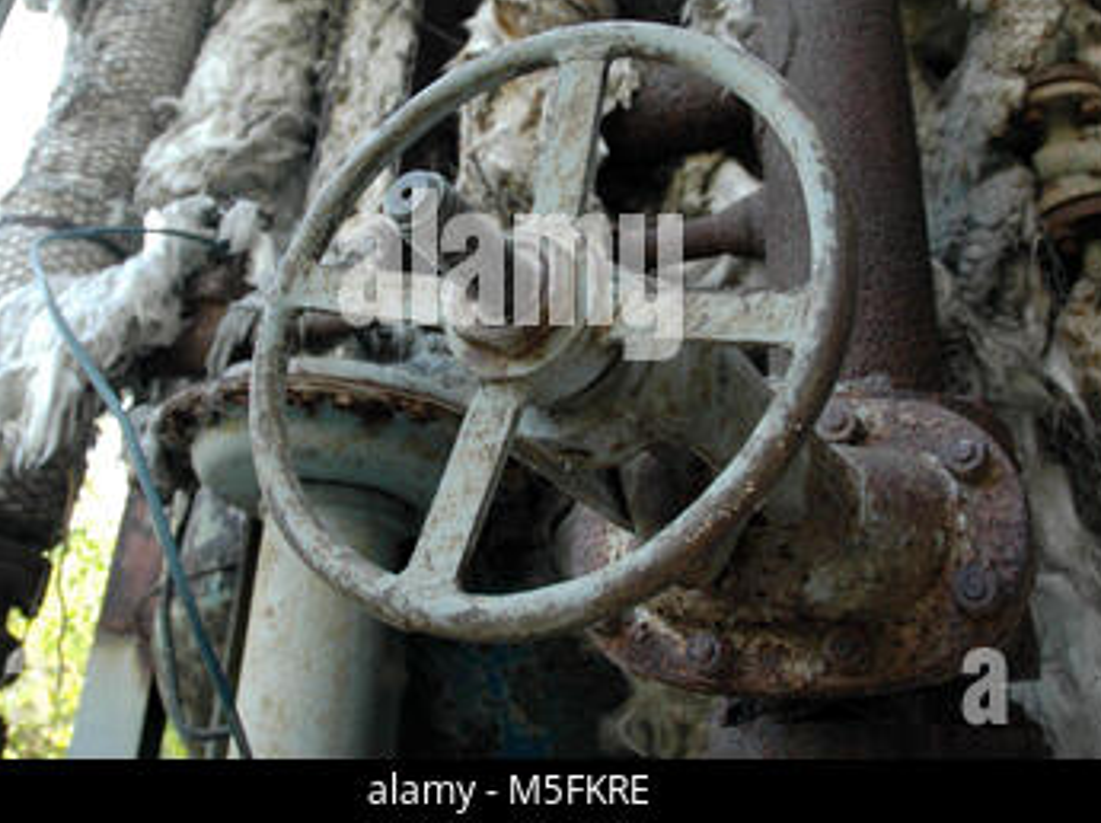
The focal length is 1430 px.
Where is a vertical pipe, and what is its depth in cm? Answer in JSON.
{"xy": [323, 642], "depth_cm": 111.3}
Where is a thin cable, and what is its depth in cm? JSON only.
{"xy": [142, 457], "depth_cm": 106.0}
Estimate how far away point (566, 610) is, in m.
0.617
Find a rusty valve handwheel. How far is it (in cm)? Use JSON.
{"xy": [515, 393], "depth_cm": 66.0}
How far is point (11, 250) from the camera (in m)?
1.592
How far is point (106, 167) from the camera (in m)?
1.686
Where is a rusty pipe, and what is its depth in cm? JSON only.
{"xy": [681, 122], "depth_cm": 123.1}
